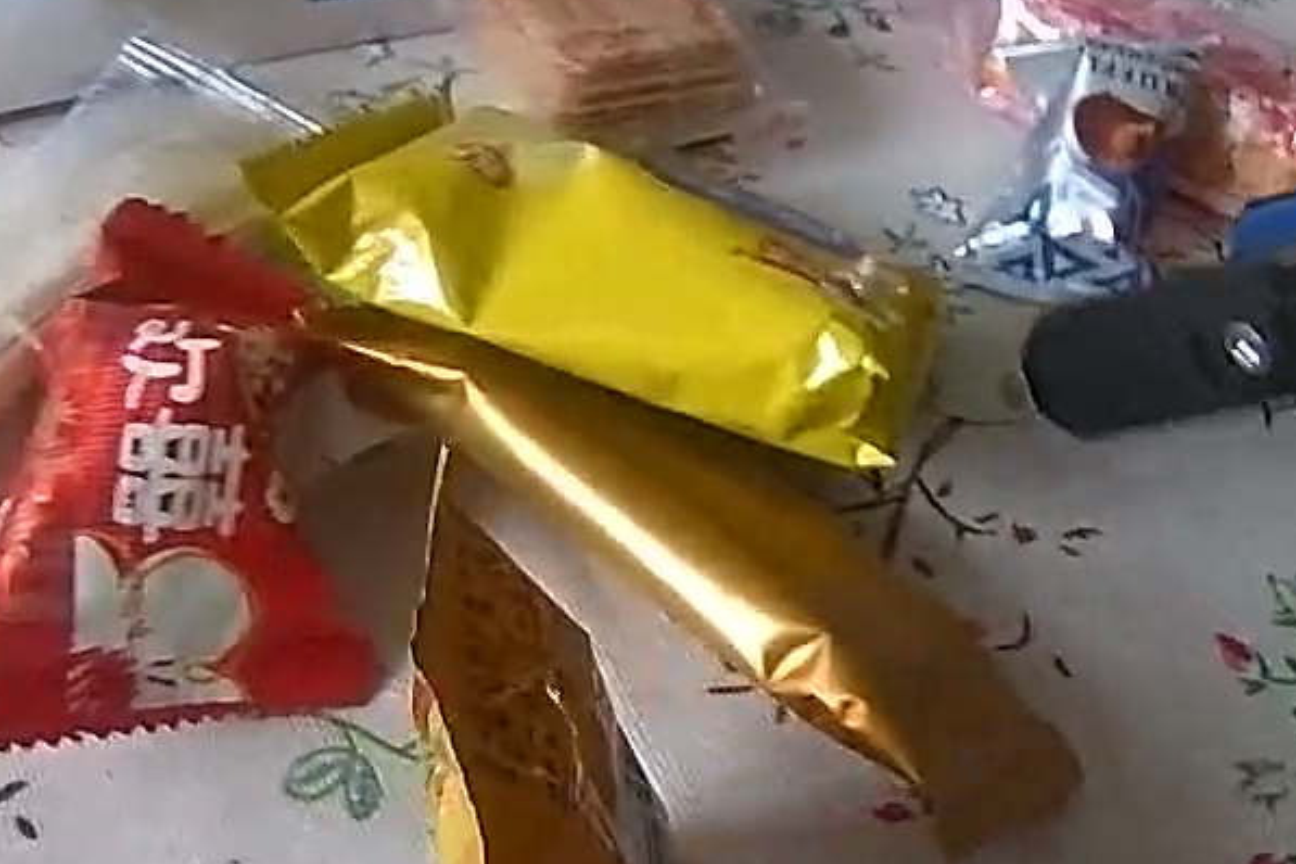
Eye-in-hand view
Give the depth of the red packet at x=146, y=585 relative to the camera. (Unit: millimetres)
172 mm
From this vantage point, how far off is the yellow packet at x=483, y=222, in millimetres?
195 mm
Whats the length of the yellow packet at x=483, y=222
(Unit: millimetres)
86 mm
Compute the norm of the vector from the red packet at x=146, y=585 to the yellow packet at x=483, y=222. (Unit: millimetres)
61 mm
